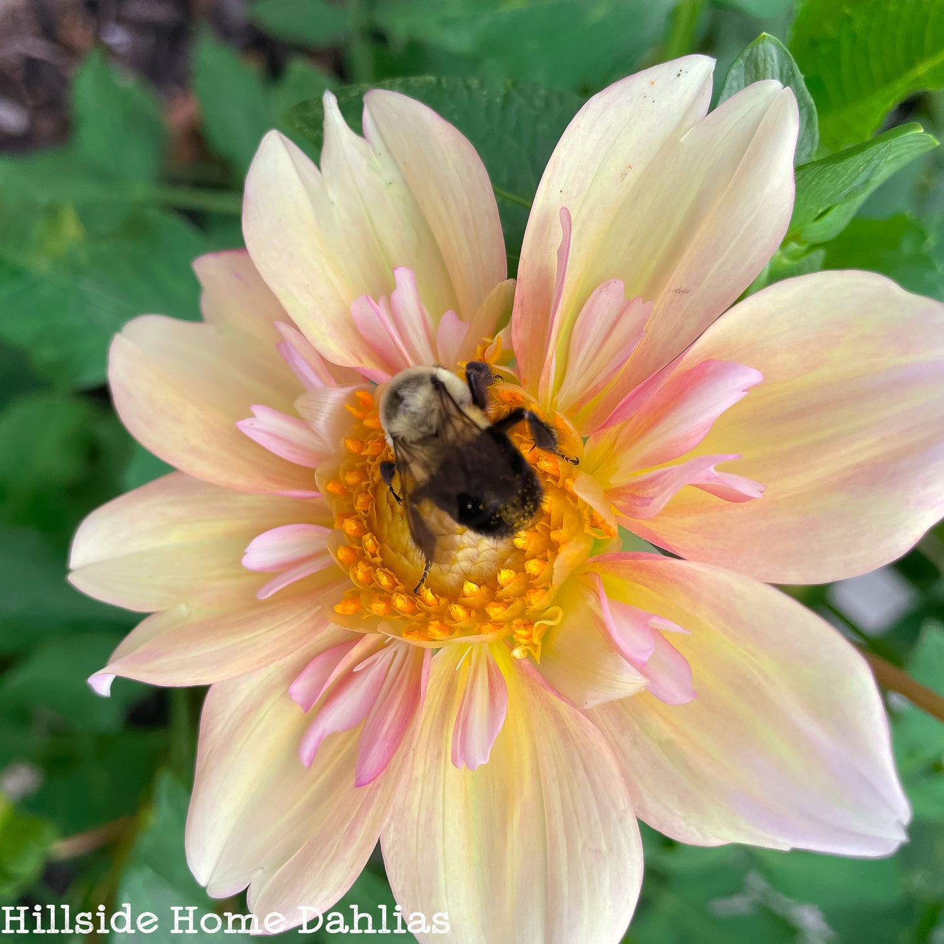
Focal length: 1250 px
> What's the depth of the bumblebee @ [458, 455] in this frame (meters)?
around 0.126m
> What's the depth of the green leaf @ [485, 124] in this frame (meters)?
around 0.127m
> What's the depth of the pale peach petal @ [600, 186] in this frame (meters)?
around 0.113m
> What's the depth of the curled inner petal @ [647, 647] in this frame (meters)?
around 0.105m
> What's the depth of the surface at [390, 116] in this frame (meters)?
around 0.117m
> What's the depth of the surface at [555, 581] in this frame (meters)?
around 0.119m
